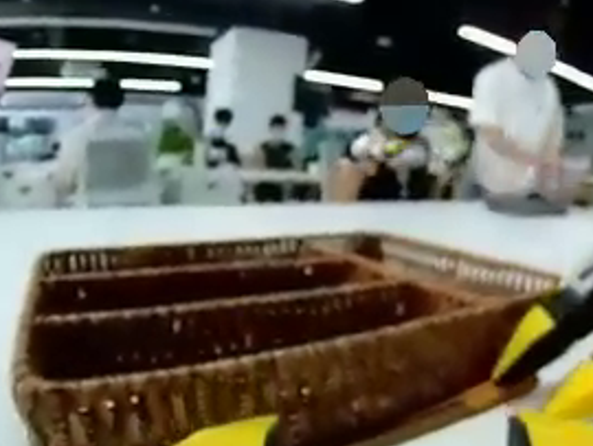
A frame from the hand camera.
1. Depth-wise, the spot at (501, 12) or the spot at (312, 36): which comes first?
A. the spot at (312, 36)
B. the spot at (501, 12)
B.
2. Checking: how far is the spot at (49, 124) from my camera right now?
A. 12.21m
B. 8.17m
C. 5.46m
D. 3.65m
D.
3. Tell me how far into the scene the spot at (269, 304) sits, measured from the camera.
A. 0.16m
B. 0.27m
B.
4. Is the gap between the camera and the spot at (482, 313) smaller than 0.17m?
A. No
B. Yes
A.
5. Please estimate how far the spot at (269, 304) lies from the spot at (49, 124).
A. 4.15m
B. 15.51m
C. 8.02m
A.
